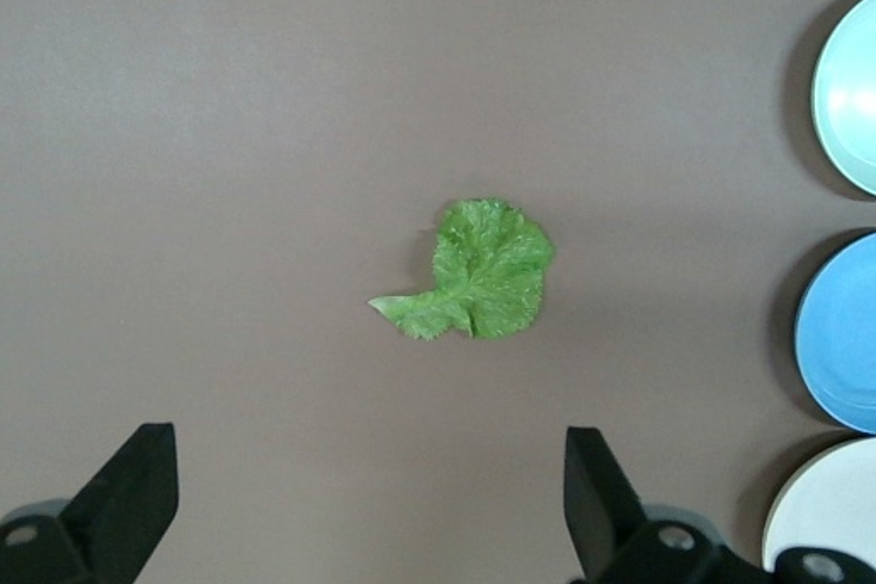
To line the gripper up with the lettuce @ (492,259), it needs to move 8 cm to the right.
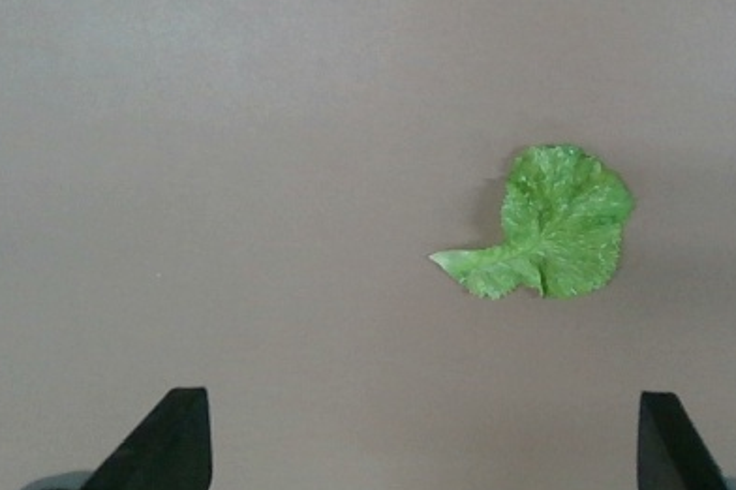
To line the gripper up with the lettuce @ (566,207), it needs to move 9 cm to the right.
